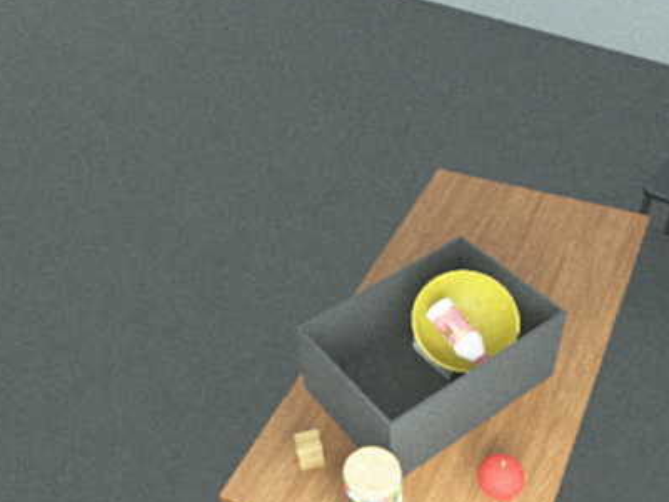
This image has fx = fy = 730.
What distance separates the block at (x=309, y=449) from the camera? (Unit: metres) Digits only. 1.20
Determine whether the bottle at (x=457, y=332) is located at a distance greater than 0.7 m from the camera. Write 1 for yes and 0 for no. 1
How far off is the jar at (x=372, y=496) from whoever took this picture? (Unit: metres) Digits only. 1.02
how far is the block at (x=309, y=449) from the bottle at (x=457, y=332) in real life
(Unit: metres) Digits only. 0.32
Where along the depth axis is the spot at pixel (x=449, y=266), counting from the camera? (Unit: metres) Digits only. 1.42
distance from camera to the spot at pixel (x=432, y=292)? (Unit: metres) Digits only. 1.31
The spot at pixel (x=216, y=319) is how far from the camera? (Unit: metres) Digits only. 2.77
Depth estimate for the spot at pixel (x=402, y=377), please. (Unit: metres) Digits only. 1.36
